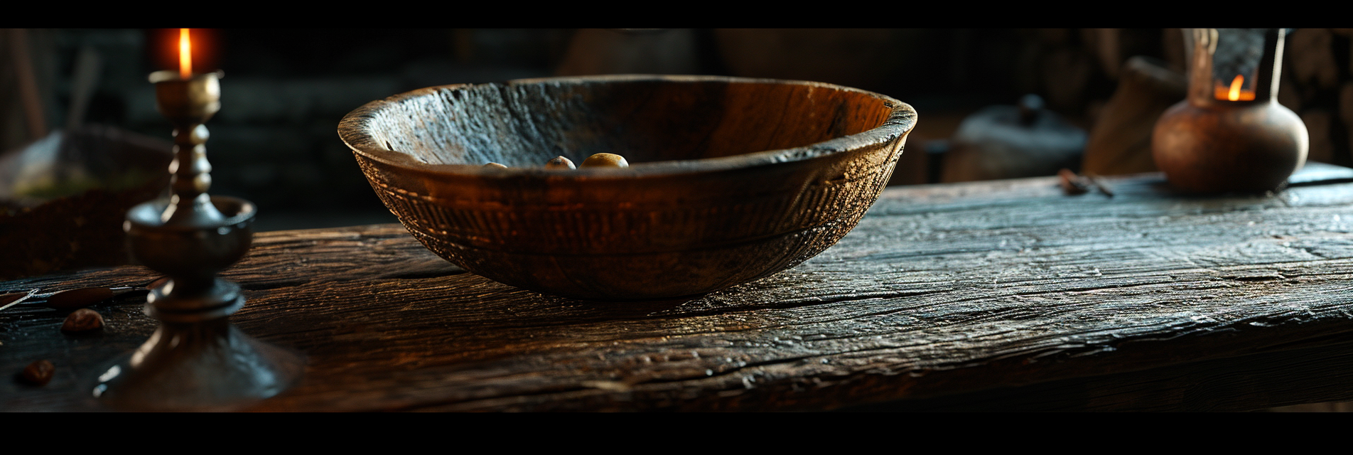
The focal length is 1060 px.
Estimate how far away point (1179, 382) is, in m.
0.577
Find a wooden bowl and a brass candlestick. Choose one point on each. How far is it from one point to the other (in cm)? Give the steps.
Wooden bowl: pixel (651, 210), depth ≈ 50.4 cm
Brass candlestick: pixel (194, 282), depth ≈ 49.1 cm
Offset in the image plane ≈ 21.3 cm
Depth offset = 50.4 - 49.1 = 1.3 cm
Straight-line distance = √(offset in the image plane² + depth offset²) = √(21.3² + 1.3²) = 21.3 cm
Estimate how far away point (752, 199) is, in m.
0.512
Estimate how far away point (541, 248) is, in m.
0.525
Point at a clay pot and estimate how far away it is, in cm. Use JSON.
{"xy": [1230, 130], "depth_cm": 84.8}
